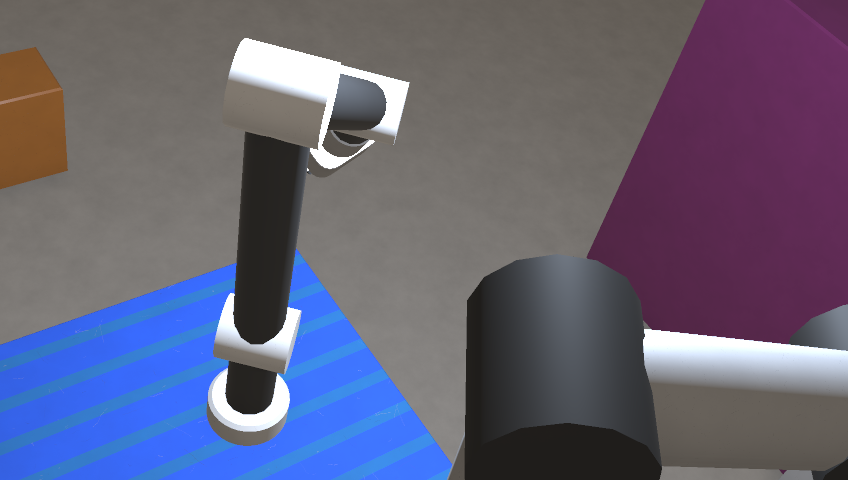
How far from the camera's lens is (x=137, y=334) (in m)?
1.173

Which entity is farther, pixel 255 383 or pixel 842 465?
pixel 255 383

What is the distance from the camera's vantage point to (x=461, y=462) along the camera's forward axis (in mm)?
640

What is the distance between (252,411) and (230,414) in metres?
0.022

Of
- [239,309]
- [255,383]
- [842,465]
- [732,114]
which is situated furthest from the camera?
[732,114]

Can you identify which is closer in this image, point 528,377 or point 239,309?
point 528,377

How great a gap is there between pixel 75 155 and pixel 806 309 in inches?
60.46

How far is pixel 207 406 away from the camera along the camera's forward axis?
43.57 inches

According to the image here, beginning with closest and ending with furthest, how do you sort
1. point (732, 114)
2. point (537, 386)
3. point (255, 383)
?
point (537, 386) → point (255, 383) → point (732, 114)

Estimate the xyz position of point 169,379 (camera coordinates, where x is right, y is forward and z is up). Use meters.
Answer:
(-0.271, 1.142, -0.149)

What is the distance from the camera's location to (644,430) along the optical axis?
536mm

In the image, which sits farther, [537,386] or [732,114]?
[732,114]

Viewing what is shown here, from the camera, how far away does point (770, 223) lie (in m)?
1.956

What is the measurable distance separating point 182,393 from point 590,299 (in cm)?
66.8

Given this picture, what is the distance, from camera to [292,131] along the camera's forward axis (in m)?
0.749

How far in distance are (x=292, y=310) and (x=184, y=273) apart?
1204 mm

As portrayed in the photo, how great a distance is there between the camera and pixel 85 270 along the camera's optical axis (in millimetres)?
2130

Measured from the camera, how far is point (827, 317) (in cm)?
73.1

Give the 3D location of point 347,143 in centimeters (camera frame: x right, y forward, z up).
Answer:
(-8.1, 113.0, 10.2)

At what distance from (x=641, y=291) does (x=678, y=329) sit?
0.117m

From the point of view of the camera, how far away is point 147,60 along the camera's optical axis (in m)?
2.591

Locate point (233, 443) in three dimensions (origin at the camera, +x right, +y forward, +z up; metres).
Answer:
(-0.196, 1.101, -0.209)

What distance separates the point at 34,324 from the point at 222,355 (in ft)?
3.757
